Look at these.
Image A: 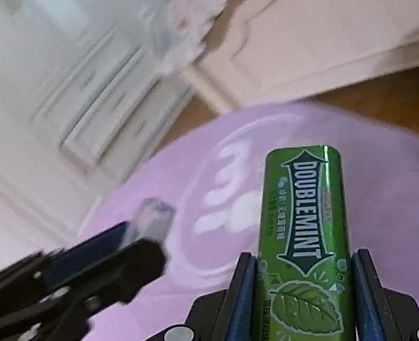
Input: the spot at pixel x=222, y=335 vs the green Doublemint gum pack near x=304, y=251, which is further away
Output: the green Doublemint gum pack near x=304, y=251
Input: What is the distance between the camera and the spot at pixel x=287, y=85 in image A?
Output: 120.7 centimetres
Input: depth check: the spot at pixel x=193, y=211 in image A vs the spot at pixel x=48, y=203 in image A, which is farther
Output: the spot at pixel x=48, y=203 in image A
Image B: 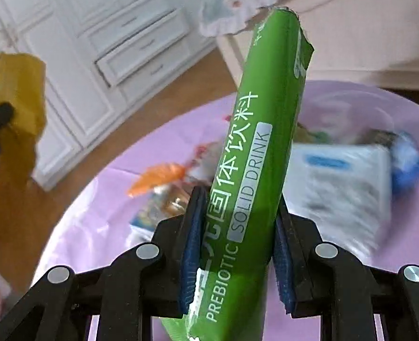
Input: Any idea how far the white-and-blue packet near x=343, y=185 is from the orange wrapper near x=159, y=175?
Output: 22.4 centimetres
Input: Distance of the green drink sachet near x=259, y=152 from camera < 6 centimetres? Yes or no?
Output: no
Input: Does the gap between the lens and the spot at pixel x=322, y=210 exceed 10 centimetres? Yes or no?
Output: yes
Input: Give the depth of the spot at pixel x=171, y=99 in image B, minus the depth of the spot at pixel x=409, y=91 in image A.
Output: 108.0 centimetres
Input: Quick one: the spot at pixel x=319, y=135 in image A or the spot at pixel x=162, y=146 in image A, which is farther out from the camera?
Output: the spot at pixel x=162, y=146 in image A
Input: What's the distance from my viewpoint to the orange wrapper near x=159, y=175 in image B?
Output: 36.2 centimetres
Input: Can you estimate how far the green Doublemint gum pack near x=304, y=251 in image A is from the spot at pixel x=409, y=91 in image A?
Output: 113.0 centimetres
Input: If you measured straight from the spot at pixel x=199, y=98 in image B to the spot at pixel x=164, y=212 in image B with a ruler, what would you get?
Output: 168.6 centimetres
